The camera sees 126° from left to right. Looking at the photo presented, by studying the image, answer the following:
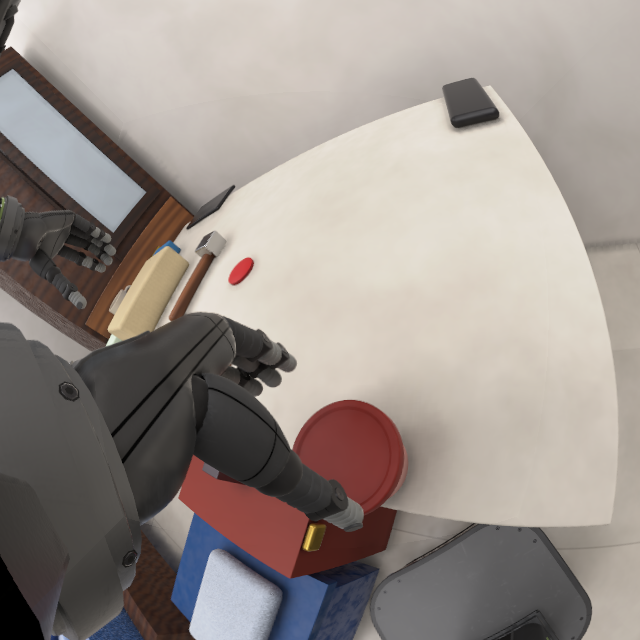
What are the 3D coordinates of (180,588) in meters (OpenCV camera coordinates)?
(-0.466, 0.897, 0.594)

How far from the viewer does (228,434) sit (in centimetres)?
7.0

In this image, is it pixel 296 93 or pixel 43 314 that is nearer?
pixel 296 93

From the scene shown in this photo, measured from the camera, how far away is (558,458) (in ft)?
0.417

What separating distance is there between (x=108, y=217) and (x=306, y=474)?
121.8cm

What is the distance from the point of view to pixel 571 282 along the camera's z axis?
175 millimetres

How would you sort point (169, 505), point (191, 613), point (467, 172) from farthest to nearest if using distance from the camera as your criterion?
1. point (169, 505)
2. point (191, 613)
3. point (467, 172)

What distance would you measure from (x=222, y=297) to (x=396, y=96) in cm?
71.7

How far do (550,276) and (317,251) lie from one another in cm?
29.7

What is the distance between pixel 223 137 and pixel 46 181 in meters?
0.711

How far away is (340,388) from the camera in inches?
10.24

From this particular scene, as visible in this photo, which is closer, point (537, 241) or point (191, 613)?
point (537, 241)

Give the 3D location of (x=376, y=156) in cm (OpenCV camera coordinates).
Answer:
(10.4, -30.2, 47.2)

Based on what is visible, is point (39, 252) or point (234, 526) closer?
point (39, 252)

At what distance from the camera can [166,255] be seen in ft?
2.250

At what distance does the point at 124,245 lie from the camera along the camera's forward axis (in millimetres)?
947

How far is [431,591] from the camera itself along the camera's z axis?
0.405 meters

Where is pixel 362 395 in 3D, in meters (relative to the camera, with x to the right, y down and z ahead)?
(0.037, 0.065, 0.243)

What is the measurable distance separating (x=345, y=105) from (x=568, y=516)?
96.6 centimetres

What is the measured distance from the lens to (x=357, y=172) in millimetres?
475

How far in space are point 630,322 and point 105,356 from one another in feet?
3.952

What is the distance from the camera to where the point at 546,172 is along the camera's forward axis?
23.6cm

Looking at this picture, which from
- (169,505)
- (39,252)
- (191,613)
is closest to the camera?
(39,252)
